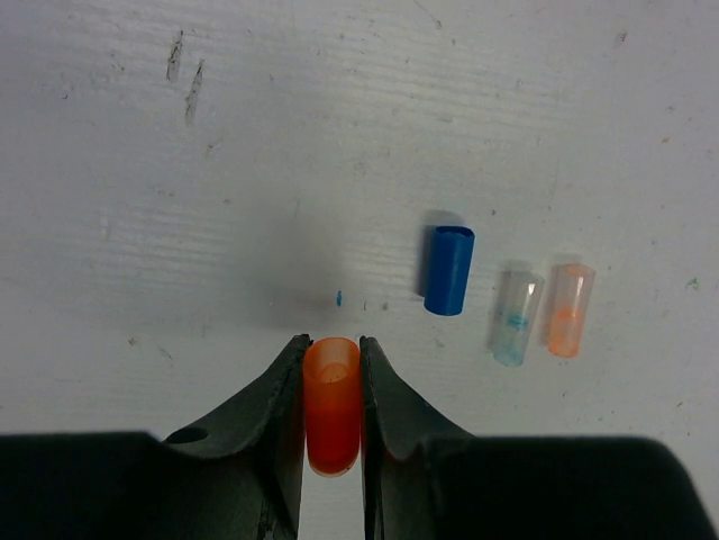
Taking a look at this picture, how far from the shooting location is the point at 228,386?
0.572 feet

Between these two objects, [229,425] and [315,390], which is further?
[315,390]

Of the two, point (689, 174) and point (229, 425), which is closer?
point (229, 425)

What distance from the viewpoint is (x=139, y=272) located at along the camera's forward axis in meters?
0.15

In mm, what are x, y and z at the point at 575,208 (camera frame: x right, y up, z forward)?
(82, 25, 170)

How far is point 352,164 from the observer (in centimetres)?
15.0

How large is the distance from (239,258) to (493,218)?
9.5cm

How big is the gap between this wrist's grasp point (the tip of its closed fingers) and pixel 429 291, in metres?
0.04

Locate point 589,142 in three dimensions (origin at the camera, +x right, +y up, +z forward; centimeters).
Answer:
(8.3, 4.9, 16.1)

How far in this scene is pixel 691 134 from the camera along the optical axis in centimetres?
16.6

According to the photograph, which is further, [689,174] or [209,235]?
[689,174]

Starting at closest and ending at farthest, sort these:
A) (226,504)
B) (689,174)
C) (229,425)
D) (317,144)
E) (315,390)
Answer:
(226,504) → (229,425) → (315,390) → (317,144) → (689,174)

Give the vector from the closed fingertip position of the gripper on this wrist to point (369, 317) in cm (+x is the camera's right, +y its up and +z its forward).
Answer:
(0.9, 0.7, 2.5)

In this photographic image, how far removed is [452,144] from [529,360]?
10.3 centimetres

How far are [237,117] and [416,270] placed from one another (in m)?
0.08

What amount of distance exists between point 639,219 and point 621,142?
0.113 ft

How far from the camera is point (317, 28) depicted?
133 millimetres

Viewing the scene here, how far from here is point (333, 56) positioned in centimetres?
13.7

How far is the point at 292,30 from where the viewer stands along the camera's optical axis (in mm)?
132

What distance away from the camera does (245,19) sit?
0.13 meters

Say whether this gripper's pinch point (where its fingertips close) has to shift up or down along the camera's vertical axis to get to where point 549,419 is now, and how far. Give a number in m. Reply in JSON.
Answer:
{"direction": "down", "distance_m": 0.046}

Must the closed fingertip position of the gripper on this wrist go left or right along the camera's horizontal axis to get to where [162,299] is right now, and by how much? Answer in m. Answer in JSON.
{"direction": "left", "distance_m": 0.065}

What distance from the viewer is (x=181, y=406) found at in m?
0.17

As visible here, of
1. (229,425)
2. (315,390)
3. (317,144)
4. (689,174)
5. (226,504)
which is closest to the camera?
(226,504)

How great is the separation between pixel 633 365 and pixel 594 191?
3.61 inches

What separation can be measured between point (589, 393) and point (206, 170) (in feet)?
0.64

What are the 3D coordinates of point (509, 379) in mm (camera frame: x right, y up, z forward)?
(64, -48, 197)
